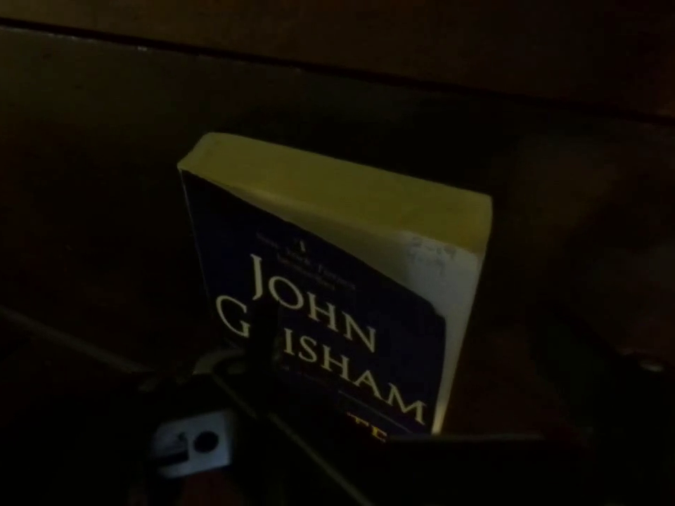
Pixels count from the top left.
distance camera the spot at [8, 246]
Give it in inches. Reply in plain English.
The spot at [8, 246] is at a depth of 13.6 inches.

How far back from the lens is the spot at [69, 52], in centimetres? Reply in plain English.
The spot at [69, 52] appears at a camera distance of 20.8 centimetres.

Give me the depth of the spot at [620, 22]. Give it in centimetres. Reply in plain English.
Along the camera's viewing axis, the spot at [620, 22] is 12.3 centimetres out.

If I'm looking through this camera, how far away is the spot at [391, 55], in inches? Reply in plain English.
The camera sees the spot at [391, 55] at a depth of 6.0 inches.

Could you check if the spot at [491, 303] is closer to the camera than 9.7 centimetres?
no

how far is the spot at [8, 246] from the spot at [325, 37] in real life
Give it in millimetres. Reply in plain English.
The real-world distance between the spot at [325, 37] and the spot at [8, 246] is approximately 297 millimetres.

